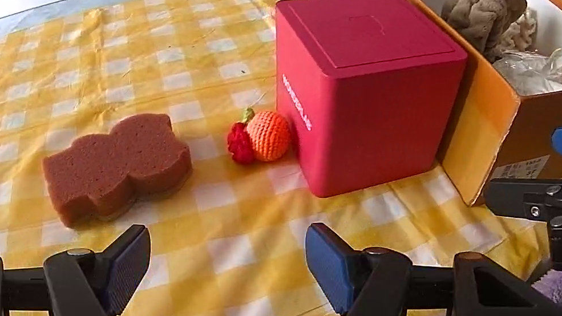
### With sorted(objs, key=lambda o: -o.x), would the brown sponge appear before or after a detection at the image's centre column?
(1) after
(2) before
(1) after

### The brown sponge would end up on which side, right or left, if the picture were turned through 360°?
(1) left
(2) right
(1) left

